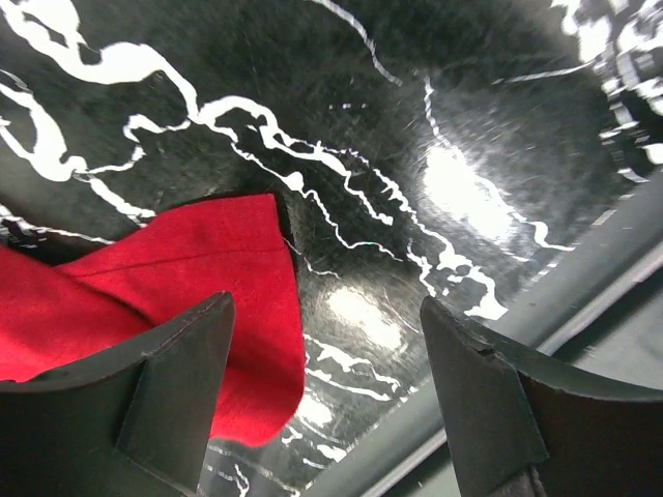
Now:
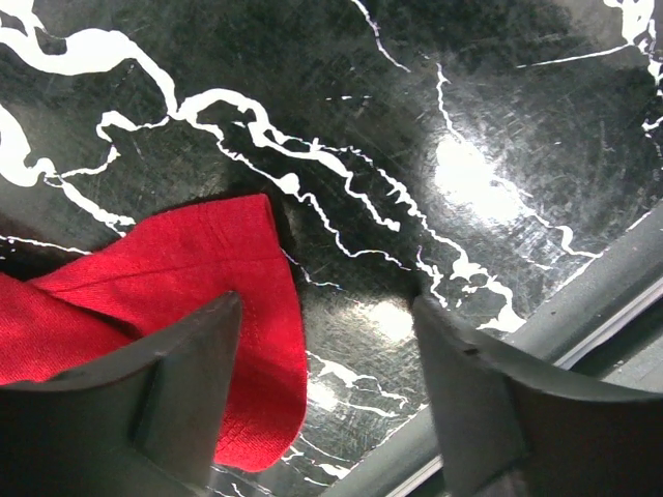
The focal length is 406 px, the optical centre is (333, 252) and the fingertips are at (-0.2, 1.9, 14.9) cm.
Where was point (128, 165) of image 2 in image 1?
[152, 163]
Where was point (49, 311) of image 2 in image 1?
[72, 294]
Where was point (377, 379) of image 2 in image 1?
[372, 363]
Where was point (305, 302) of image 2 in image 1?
[307, 290]
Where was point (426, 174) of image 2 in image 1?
[415, 174]
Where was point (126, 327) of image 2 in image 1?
[140, 311]
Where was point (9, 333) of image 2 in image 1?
[38, 313]
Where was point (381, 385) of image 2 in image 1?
[376, 369]
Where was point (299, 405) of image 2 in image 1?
[298, 387]
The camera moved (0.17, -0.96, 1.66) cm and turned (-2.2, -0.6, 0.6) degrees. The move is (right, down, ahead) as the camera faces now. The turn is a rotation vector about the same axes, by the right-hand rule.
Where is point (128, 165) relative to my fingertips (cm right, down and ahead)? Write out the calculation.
Same point in image 1: (152, 163)
Lens distortion: small
Without the rotation = (152, 163) rotated by (2.2, 0.6, -0.6) degrees = (154, 149)
Parallax in x = 154 - 128 = 26 px
Pixels from centre = 154 - 333 = -179 px
Depth = (focal length * move right - pixels from centre * move ahead) / parallax = (406 * 0.17 - (-179) * 1.66) / 26 = (69.02 - (-297.14)) / 26 = 366.16 / 26 = 14.1 cm
Right of the camera = (x - centre x) * depth / focal length = (128 - 333) * 14.1 / 406 = -7.1 cm
Down from the camera = (y - centre y) * depth / focal length = (165 - 252) * 14.1 / 406 = -3.0 cm
From the fingertips = (right, down, depth) - fingertips = (-7.1, -3.0, 14.1) - (-0.2, 1.9, 14.9) = (-6.9, -4.9, -0.8) cm
Is that point where the fingertips would close? no
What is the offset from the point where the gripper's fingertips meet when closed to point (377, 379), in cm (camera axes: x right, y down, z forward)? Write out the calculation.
Same point in image 1: (372, 363)
Lens distortion: small
Without the rotation = (372, 363) rotated by (2.2, 0.6, -0.6) degrees = (377, 346)
Parallax in y = 346 - 379 = -33 px
Pixels from centre = 346 - 252 = 94 px
Depth = (focal length * move down - pixels from centre * move ahead) / parallax = (406 * (-0.96) - 94 * 1.66) / (-33) = (-389.76 - 156.04) / (-33) = -545.8 / (-33) = 16.5 cm
Right of the camera = (x - centre x) * depth / focal length = (377 - 333) * 16.5 / 406 = 1.8 cm
Down from the camera = (y - centre y) * depth / focal length = (379 - 252) * 16.5 / 406 = 5.2 cm
From the fingertips = (right, down, depth) - fingertips = (1.8, 5.2, 16.5) - (-0.2, 1.9, 14.9) = (2.0, 3.3, 1.6) cm
Is that point where the fingertips would close? no
